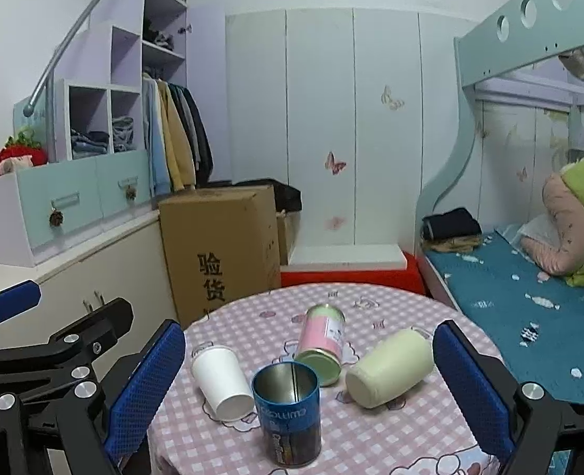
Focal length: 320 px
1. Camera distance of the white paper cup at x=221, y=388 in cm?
From the viewpoint of this photo, the white paper cup at x=221, y=388 is 35.8 centimeters away.
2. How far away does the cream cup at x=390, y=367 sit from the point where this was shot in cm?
The distance from the camera to the cream cup at x=390, y=367 is 35.7 centimeters.
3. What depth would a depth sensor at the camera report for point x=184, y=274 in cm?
The distance between the camera and point x=184, y=274 comes out to 135.0 centimeters.
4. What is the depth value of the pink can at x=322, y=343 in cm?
The z-distance from the camera to the pink can at x=322, y=343 is 42.1 centimeters.
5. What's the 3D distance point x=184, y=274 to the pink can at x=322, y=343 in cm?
The direct distance between point x=184, y=274 and the pink can at x=322, y=343 works out to 105.7 centimeters.
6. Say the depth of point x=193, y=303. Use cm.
The distance between the camera and point x=193, y=303 comes out to 139.1 centimeters.
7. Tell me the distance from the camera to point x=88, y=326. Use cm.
Point x=88, y=326 is at a depth of 11.6 centimeters.
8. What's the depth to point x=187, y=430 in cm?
By my estimate, point x=187, y=430 is 34.4 centimeters from the camera.
